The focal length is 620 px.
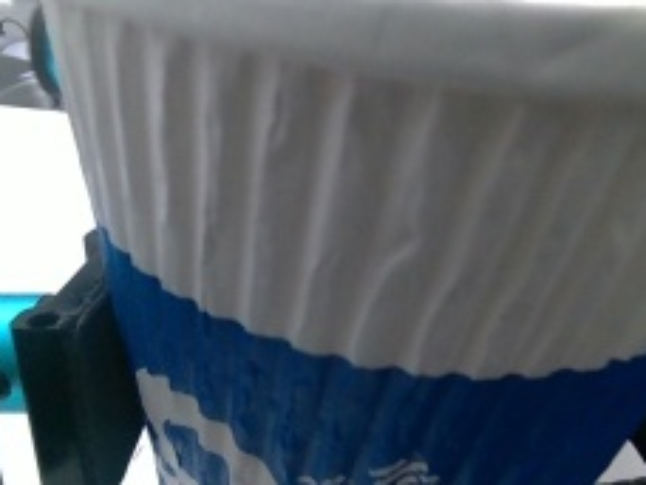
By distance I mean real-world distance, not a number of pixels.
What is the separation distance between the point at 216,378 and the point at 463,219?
1.31 inches

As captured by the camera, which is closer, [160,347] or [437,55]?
[437,55]

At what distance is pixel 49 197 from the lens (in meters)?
0.416

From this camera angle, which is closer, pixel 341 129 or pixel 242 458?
pixel 341 129

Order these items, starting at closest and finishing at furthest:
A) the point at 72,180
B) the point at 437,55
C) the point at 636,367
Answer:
the point at 437,55 < the point at 636,367 < the point at 72,180

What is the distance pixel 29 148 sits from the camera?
47.9 cm

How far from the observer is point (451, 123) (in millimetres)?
43

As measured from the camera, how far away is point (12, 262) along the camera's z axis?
0.351 m

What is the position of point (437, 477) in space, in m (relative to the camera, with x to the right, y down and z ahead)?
(0.012, 0.026, 0.067)

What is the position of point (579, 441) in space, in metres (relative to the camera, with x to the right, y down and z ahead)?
(0.028, 0.021, 0.066)

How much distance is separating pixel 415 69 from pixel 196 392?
45 mm

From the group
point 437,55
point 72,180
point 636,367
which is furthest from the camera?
point 72,180

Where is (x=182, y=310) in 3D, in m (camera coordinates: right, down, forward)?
(-0.014, 0.007, 0.063)

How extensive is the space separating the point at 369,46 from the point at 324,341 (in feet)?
0.094

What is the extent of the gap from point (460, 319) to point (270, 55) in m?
0.028

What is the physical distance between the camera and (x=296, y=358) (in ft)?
0.198

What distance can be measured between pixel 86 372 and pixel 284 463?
2.7 cm

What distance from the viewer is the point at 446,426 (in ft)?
0.206

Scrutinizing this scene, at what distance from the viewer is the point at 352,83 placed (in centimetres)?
4.3

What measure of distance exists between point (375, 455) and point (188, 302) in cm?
2.6

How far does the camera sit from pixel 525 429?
0.209 ft

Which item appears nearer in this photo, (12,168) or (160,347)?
(160,347)

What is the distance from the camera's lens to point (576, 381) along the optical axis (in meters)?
0.061
